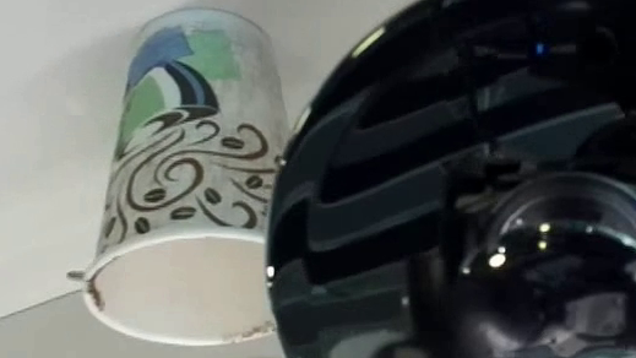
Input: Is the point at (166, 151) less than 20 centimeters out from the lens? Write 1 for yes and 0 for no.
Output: 0
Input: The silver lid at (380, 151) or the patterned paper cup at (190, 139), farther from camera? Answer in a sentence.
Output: In terms of distance to the camera, between the silver lid at (380, 151) and the patterned paper cup at (190, 139) the larger belongs to the patterned paper cup.
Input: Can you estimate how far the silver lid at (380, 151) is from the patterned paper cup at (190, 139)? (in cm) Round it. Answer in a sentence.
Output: A straight line from the patterned paper cup at (190, 139) to the silver lid at (380, 151) would be 16 centimeters long.
